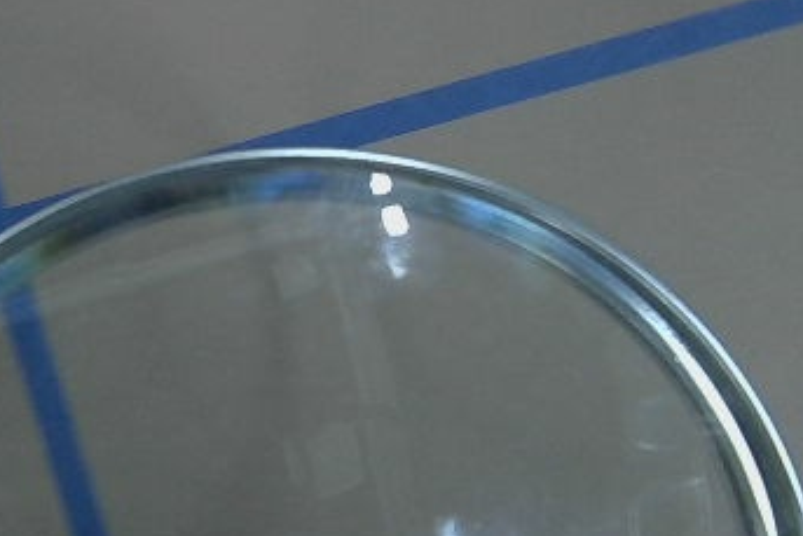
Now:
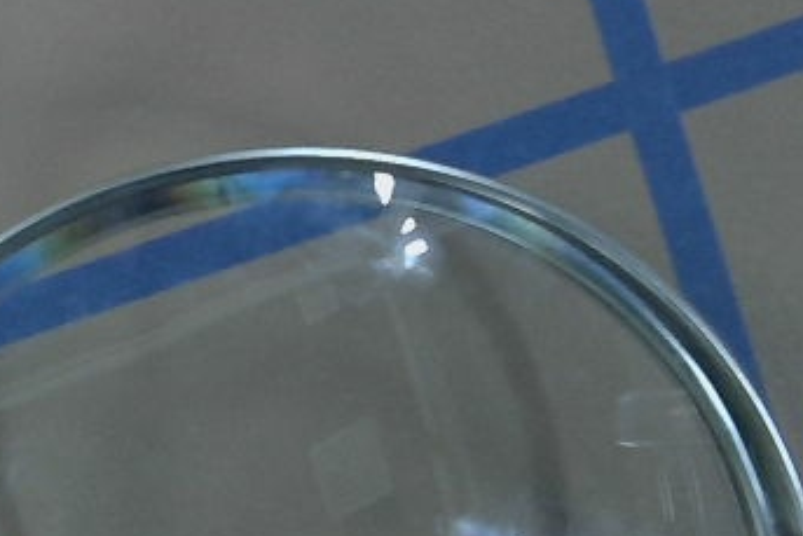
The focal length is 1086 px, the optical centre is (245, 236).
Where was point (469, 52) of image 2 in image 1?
out of view
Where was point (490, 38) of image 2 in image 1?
out of view
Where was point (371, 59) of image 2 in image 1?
out of view
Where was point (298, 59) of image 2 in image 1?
out of view
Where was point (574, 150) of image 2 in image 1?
out of view
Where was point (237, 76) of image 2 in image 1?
out of view
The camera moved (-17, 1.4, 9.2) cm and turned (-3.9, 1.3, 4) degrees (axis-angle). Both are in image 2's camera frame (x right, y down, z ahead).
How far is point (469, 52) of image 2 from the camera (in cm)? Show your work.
Match in image 1: out of view, so can't triangulate
Depth by eye: about 21.2 cm
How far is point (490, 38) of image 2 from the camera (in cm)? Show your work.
Match in image 1: out of view, so can't triangulate
Depth by eye: about 21.2 cm
